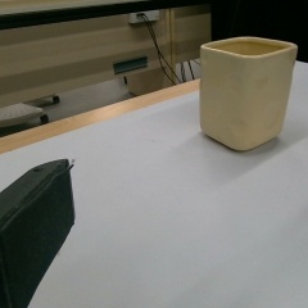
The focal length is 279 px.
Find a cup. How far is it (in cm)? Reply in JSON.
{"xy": [245, 90], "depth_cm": 27.2}
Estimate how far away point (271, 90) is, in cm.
28.2
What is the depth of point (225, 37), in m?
1.387
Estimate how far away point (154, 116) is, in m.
0.417
